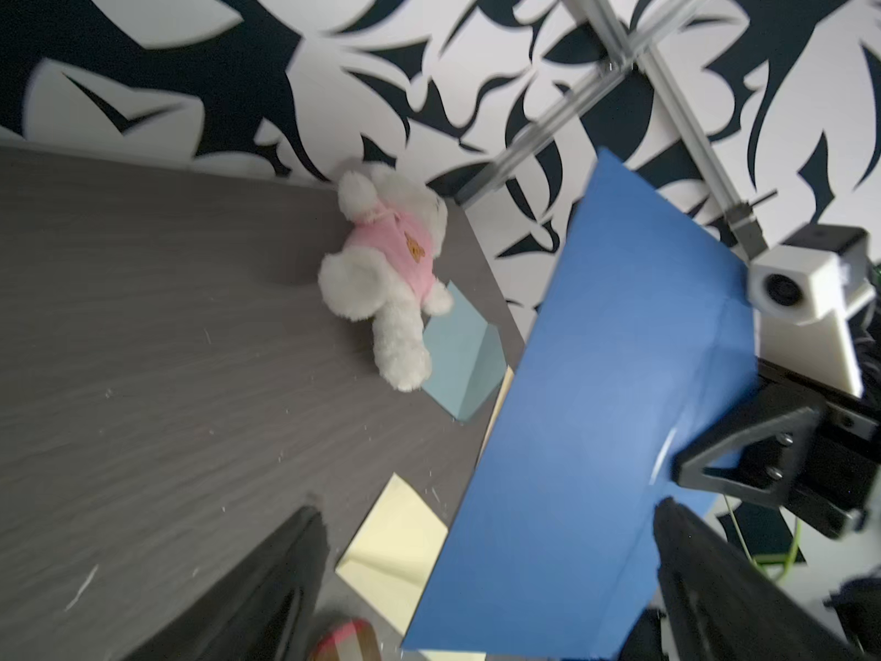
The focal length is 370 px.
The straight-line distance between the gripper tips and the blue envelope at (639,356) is 107 millimetres.
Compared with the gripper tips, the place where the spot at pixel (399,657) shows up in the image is lower.
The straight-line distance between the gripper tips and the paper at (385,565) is 374 millimetres.
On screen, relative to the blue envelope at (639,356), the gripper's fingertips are lower.
